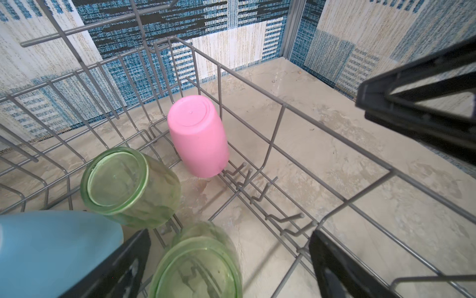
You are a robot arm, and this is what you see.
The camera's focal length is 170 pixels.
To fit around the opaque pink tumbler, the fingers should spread 6.4 cm.
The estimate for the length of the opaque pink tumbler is 11.5 cm.
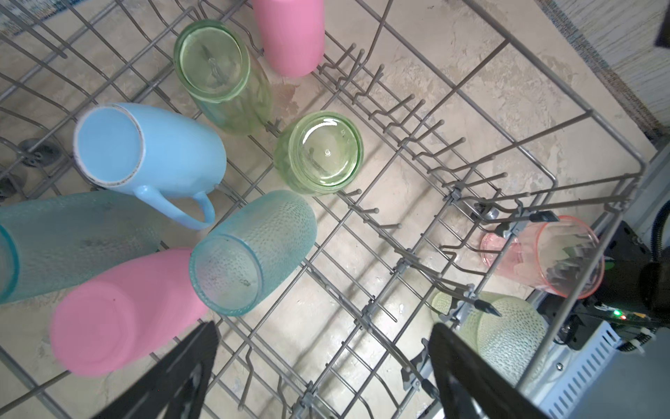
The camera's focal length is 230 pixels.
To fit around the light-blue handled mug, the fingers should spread 6.9 cm.
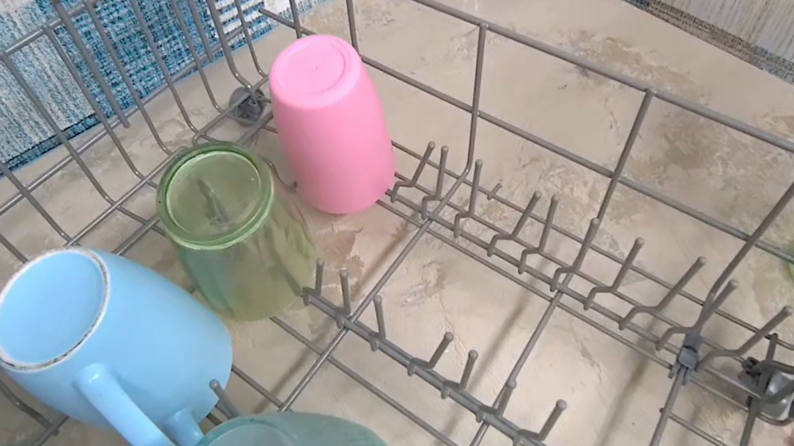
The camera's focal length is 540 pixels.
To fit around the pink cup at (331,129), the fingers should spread 6.8 cm.
